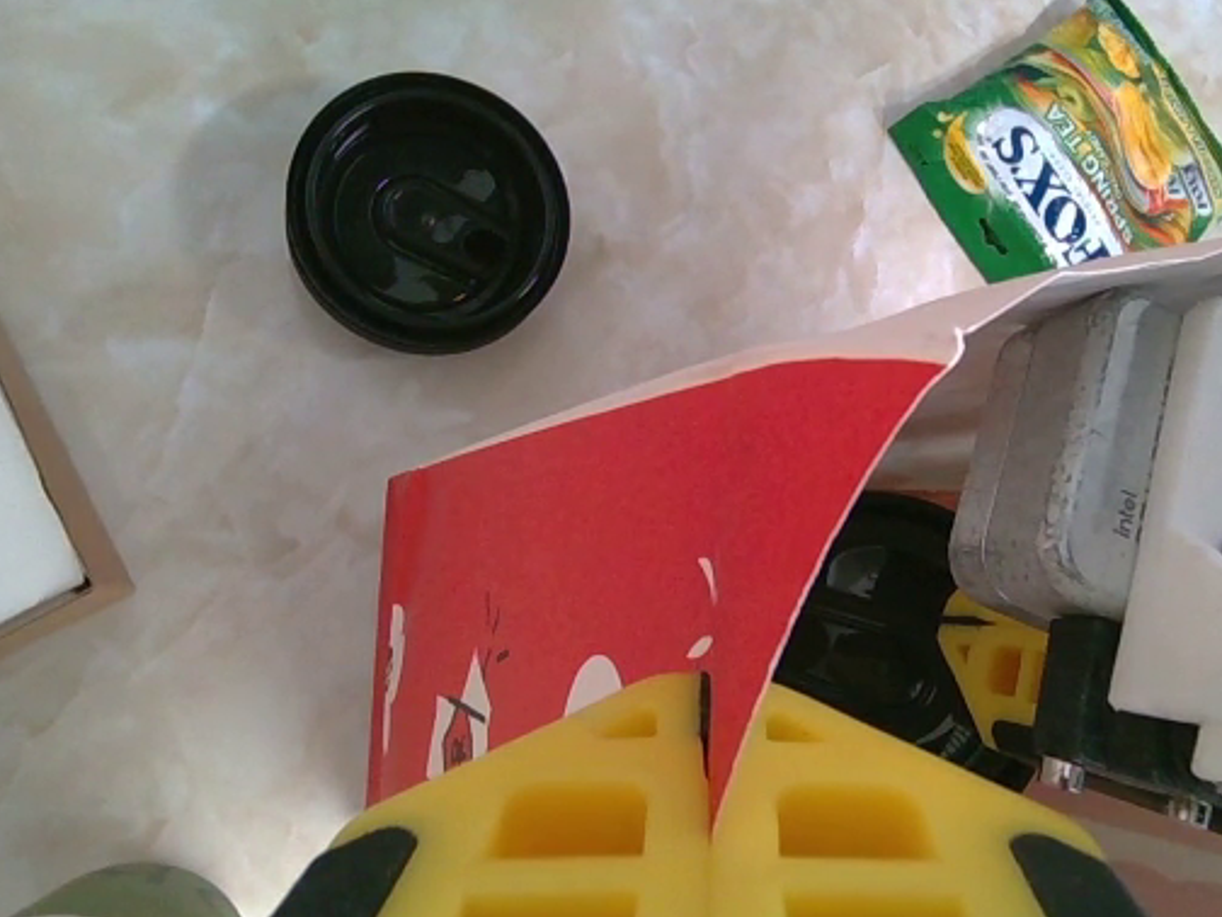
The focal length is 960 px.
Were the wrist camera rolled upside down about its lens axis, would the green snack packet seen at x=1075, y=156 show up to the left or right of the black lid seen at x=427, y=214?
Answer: left
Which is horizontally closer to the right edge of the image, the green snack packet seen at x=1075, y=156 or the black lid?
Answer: the green snack packet
